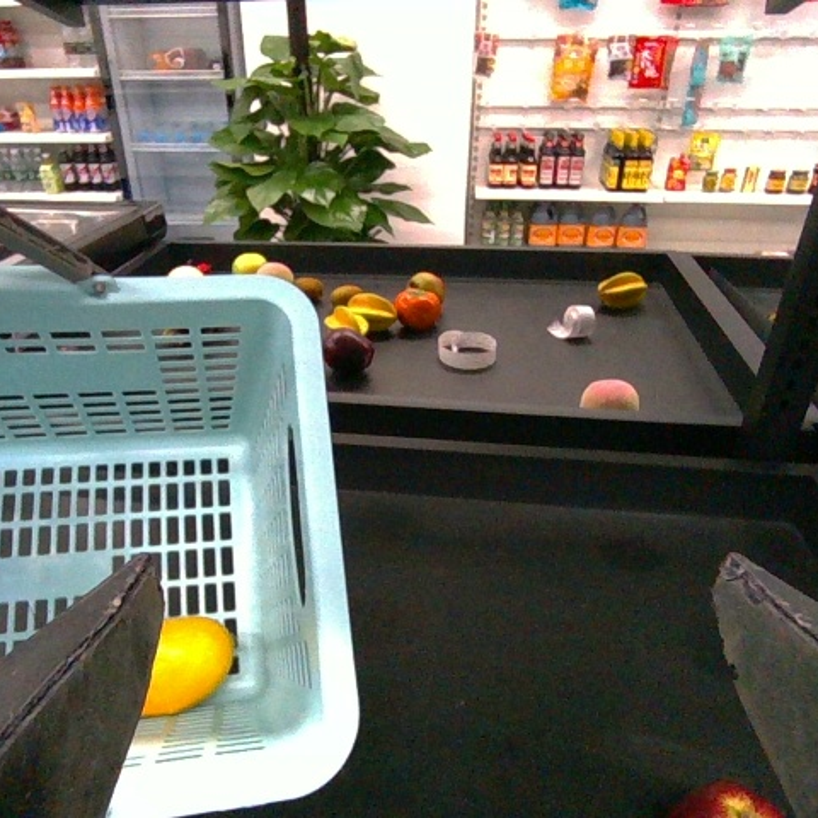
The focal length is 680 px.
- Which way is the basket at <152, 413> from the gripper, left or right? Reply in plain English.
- The lateral correction needed for the basket at <152, 413> is to the left.
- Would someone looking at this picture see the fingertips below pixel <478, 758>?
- No.
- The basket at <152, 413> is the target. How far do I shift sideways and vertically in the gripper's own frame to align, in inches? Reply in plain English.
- To center the basket at <152, 413> on the tool axis, the gripper moves 6.8 in to the left and 7.3 in down.
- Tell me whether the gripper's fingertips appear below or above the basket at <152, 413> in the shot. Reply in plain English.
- The gripper's fingertips appear below the basket at <152, 413> in the shot.
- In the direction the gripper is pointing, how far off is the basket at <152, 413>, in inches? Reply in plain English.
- Moving straight along its axis, the tool tip reaches the level of the basket at <152, 413> after 14.6 in.
